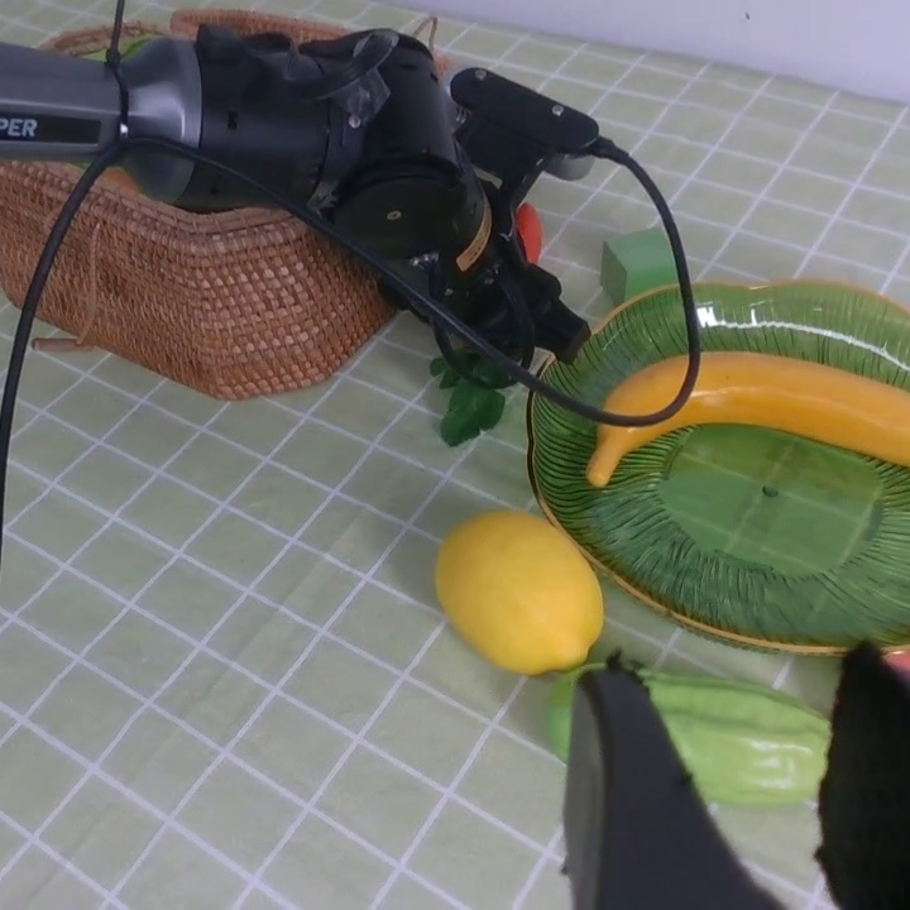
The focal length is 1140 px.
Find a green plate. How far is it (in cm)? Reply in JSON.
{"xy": [805, 547], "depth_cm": 56.7}
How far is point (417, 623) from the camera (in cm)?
56.8
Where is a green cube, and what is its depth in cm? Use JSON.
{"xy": [637, 260], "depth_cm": 67.9}
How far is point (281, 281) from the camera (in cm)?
62.2
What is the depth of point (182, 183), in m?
0.417
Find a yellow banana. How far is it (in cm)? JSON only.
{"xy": [805, 400], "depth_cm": 58.1}
